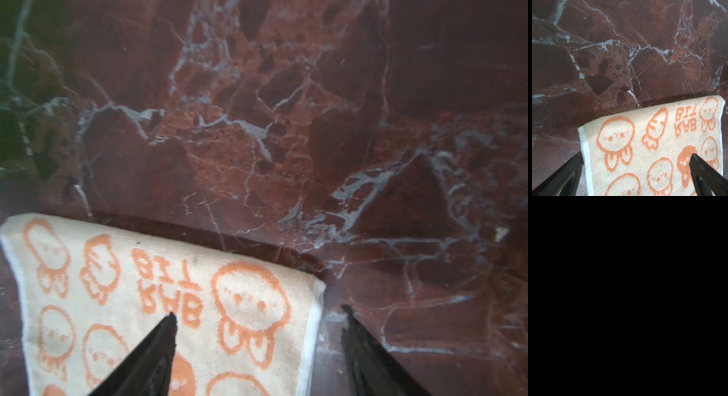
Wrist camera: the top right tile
Quick one: fingertip distance to the orange bunny towel at (649, 136)?
1. 18.2 centimeters
2. 11.2 centimeters
3. 6.8 centimeters
=> 3.
